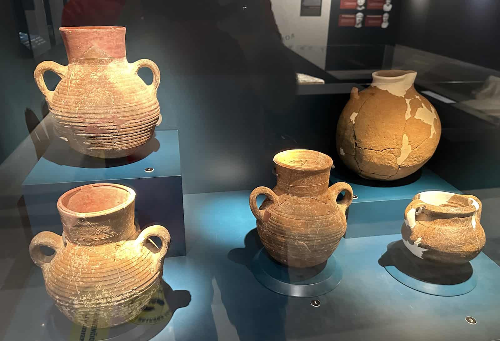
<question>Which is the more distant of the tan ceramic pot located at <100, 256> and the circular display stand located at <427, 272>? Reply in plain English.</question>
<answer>Checking the tan ceramic pot located at <100, 256> against the circular display stand located at <427, 272>, the farther from the camera turns out to be the circular display stand.</answer>
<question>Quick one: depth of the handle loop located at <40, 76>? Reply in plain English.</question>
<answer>Seen from the camera, the handle loop located at <40, 76> lies at a depth of 100.7 cm.</answer>
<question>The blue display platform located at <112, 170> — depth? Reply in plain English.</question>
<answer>In camera coordinates, the blue display platform located at <112, 170> has a depth of 103.7 cm.</answer>
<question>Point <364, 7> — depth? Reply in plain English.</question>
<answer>The camera's distance to point <364, 7> comes out to 114.9 cm.</answer>
